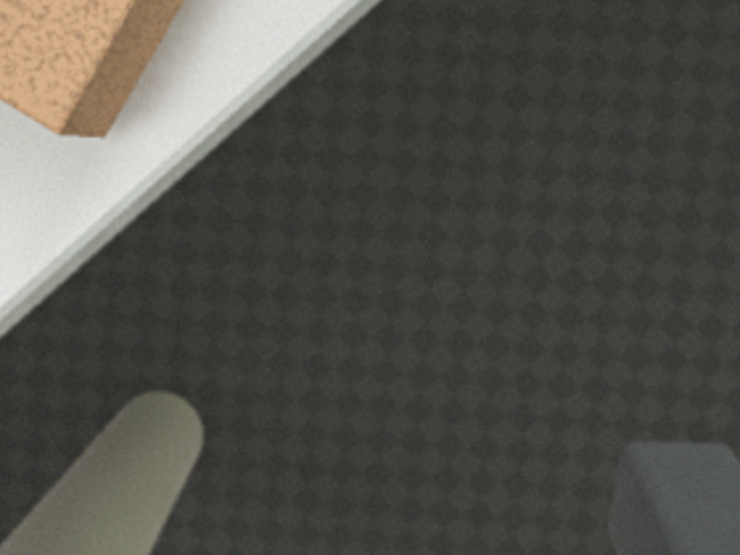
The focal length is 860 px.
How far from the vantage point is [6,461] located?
2.864 feet

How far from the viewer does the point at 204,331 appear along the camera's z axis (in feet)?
2.819

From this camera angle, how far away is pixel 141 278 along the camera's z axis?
850mm

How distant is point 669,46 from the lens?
0.832 m

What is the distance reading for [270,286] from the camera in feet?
2.803

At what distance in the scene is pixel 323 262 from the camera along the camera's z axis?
2.797 feet

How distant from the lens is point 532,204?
85.0cm

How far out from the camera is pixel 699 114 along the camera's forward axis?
842mm
